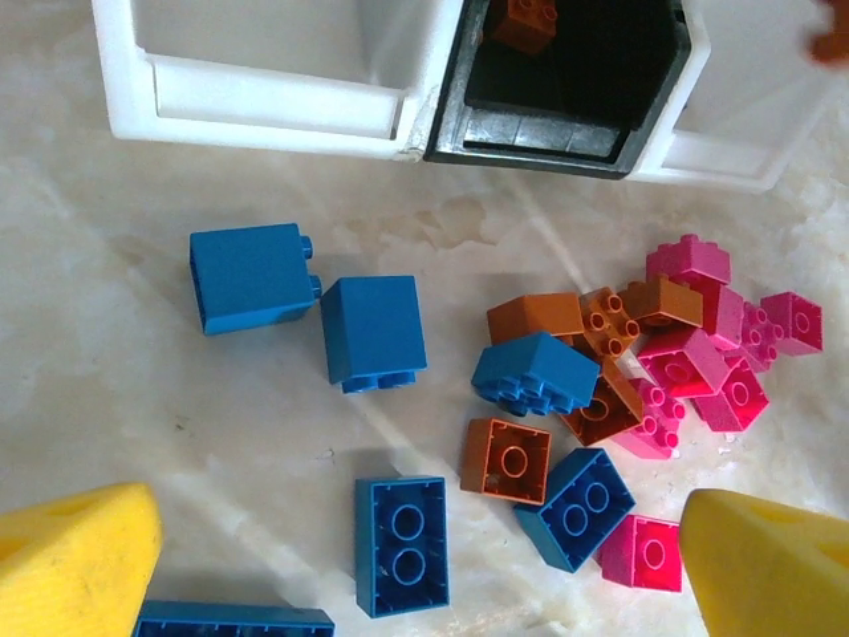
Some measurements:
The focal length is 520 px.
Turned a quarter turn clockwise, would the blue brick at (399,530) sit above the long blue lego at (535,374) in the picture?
yes
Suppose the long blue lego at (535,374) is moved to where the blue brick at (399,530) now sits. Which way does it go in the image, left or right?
left
